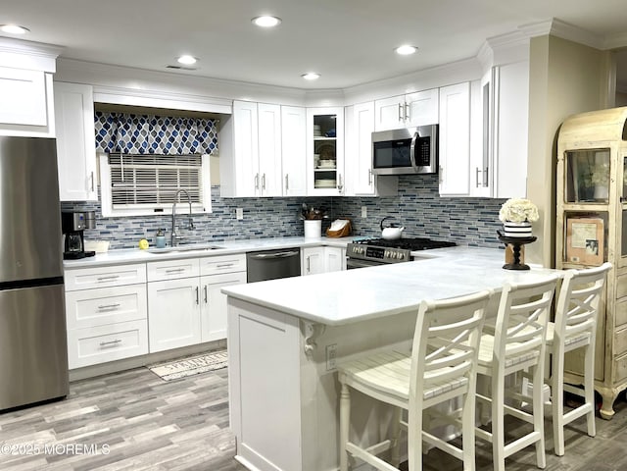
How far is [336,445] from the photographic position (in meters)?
2.48

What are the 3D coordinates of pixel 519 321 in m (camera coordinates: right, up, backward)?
(1.04, -0.43, -2.71)

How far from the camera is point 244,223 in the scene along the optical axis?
18.2 feet

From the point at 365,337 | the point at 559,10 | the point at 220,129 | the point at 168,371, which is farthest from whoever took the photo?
the point at 220,129

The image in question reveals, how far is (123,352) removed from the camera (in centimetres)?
421

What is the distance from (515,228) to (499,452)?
1.42 m

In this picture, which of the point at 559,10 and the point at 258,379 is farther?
the point at 559,10

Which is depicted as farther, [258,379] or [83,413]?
[83,413]

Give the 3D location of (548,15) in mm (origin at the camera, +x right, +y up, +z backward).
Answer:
(1386, 1299, -3195)

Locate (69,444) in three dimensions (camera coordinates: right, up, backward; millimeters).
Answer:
(-1365, -1163, -3021)

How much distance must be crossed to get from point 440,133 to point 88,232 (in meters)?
3.07

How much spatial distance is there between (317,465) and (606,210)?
2.23 meters

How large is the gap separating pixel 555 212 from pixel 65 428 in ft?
10.9

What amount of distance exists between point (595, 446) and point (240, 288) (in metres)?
2.06

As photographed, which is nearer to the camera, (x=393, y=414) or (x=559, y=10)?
(x=393, y=414)

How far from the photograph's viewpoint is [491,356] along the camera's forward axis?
8.22 feet

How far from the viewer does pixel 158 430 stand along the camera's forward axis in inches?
125

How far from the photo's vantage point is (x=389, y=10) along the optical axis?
9.90 feet

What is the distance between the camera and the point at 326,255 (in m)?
5.23

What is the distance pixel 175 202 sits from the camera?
508 centimetres

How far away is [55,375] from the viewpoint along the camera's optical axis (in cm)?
364

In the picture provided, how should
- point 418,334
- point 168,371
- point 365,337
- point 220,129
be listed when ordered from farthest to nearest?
point 220,129
point 168,371
point 365,337
point 418,334

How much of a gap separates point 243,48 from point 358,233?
8.38 feet
